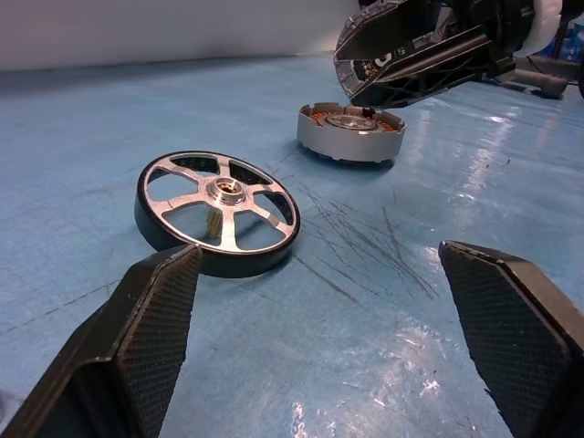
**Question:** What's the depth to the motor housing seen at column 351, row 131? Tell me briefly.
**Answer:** Estimated at 27.9 centimeters.

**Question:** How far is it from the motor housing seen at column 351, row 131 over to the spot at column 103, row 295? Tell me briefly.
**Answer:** Around 20.6 centimeters.

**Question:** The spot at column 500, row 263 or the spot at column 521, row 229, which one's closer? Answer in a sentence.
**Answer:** It looks like the spot at column 500, row 263 is nearer.

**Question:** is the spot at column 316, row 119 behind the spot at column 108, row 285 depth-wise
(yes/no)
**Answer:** Yes

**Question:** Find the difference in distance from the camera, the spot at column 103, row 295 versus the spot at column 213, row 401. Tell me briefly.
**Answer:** Roughly 3.5 centimeters farther from the camera.

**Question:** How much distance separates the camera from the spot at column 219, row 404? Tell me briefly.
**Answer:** Around 11.6 centimeters.

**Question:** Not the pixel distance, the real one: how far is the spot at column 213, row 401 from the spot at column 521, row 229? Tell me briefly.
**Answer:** About 22.4 centimeters apart.

